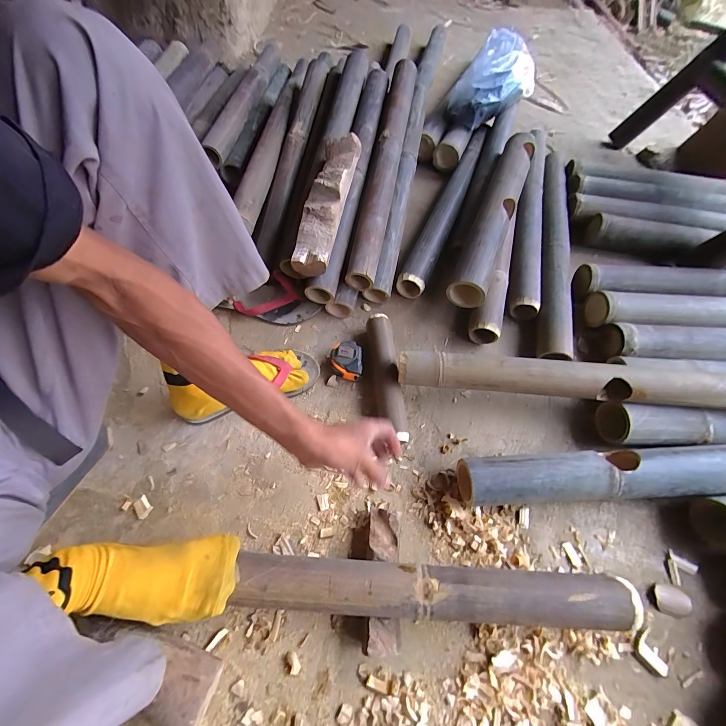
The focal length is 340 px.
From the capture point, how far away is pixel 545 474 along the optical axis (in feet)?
1.55

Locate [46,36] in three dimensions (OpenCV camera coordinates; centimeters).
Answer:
(-20.4, -21.1, 21.7)

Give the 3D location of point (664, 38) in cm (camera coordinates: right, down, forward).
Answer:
(120.6, -129.6, 134.5)

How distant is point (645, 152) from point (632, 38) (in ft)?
2.40

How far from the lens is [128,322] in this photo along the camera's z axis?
295mm

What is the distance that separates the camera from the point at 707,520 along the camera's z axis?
475 millimetres

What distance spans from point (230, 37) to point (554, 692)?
2.01 meters

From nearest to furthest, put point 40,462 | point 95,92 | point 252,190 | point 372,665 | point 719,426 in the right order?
point 95,92 < point 40,462 < point 372,665 < point 719,426 < point 252,190

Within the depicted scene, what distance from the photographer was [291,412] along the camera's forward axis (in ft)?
1.10

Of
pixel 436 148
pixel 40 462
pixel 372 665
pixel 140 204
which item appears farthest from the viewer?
pixel 436 148

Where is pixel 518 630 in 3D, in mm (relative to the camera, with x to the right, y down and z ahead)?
(204, 349, 440)

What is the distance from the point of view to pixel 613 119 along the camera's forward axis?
97.3 cm

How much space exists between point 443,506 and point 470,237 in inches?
19.30

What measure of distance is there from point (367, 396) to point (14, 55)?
0.51 m

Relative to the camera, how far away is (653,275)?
2.089ft

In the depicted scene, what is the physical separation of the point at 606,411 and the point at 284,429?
52.3 cm

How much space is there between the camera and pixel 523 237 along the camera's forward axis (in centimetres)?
70.1

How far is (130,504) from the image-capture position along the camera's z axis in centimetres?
49.4

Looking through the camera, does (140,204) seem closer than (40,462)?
Yes

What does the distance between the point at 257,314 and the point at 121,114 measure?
1.370 ft

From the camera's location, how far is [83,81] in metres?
0.23

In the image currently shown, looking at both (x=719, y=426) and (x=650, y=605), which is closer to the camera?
(x=650, y=605)

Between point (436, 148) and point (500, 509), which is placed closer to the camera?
point (500, 509)
